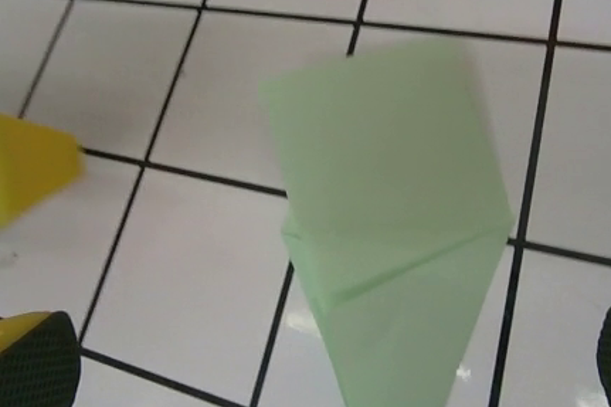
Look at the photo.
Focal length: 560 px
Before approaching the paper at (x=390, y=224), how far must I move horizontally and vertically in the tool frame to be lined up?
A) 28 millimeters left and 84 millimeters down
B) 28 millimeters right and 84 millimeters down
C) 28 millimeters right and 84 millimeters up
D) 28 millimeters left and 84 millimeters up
B) 28 millimeters right and 84 millimeters down
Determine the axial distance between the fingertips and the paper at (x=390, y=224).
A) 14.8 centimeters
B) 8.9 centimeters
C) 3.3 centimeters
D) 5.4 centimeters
A) 14.8 centimeters
